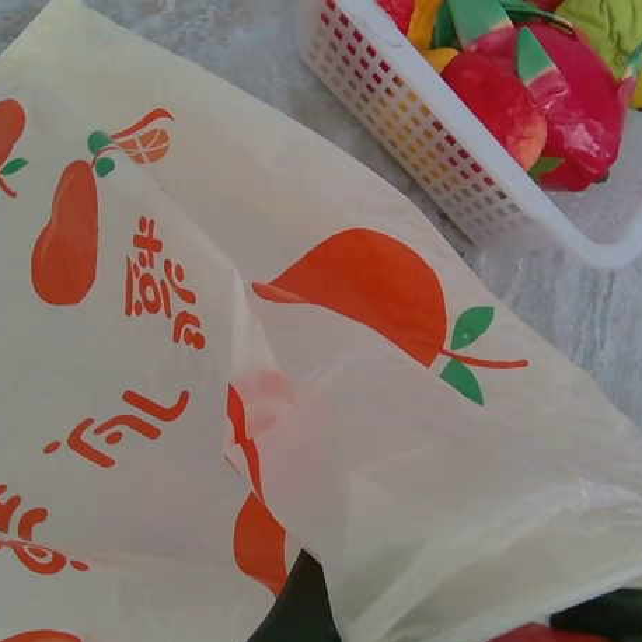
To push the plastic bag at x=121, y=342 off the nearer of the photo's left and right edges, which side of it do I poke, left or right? right
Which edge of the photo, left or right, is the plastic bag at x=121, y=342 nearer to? left
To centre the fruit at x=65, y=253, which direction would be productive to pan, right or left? left
